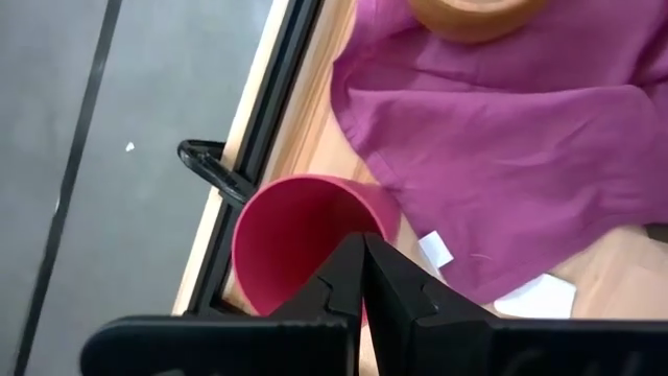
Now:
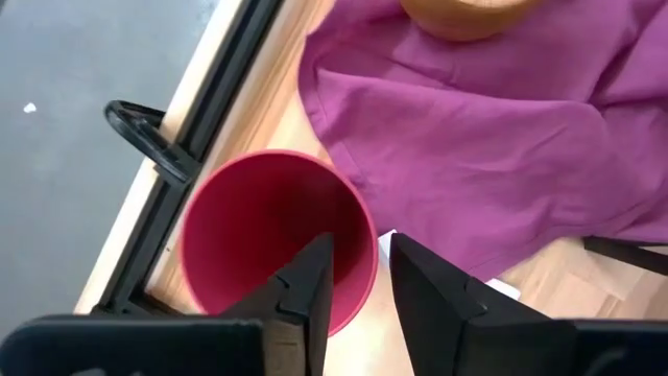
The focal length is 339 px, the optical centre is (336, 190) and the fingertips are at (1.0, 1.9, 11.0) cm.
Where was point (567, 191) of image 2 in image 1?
[613, 178]
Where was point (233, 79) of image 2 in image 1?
[276, 108]
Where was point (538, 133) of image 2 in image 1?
[570, 122]
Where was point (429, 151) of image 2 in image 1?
[461, 153]
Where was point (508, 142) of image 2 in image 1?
[540, 135]
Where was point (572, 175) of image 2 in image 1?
[616, 162]
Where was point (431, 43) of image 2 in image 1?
[452, 48]
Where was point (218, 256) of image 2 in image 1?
[268, 265]
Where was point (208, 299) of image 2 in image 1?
[260, 302]
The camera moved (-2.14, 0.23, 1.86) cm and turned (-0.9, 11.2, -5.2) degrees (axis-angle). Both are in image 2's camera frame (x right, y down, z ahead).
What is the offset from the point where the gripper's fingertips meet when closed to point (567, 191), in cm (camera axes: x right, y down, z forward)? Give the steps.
Match in image 1: (613, 178)
Lens distortion: small
Corrected for the turn = (613, 178) rotated by (0.9, -11.2, 5.2) degrees = (517, 194)
Parallax in x = 517 - 567 = -50 px
Pixels from centre = 517 - 336 = 181 px
Depth = (focal length * move right - pixels from centre * move ahead) / parallax = (339 * (-2.14) - 181 * 1.86) / (-50) = (-725.46 - 336.66) / (-50) = -1062.12 / (-50) = 21.2 cm
Right of the camera: about 14.6 cm
Down from the camera: about 0.1 cm
Offset = (right, down, depth) - fingertips = (14.6, 0.1, 21.2) - (1.0, 1.9, 11.0) = (13.6, -1.8, 10.2) cm
Between the fingers? no
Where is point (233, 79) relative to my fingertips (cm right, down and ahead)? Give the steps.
Match in image 1: (276, 108)
Lens distortion: small
Corrected for the turn = (276, 108) rotated by (0.9, -11.2, 5.2) degrees = (213, 89)
Parallax in x = 213 - 233 = -20 px
Pixels from centre = 213 - 336 = -123 px
Depth = (focal length * move right - pixels from centre * move ahead) / parallax = (339 * (-2.14) - (-123) * 1.86) / (-20) = (-725.46 - (-228.78)) / (-20) = -496.68 / (-20) = 24.8 cm
Right of the camera = (x - centre x) * depth / focal length = (233 - 336) * 24.8 / 339 = -7.5 cm
Down from the camera = (y - centre y) * depth / focal length = (79 - 190) * 24.8 / 339 = -8.1 cm
Offset = (right, down, depth) - fingertips = (-7.5, -8.1, 24.8) - (1.0, 1.9, 11.0) = (-8.5, -10.0, 13.8) cm
Between the fingers? no
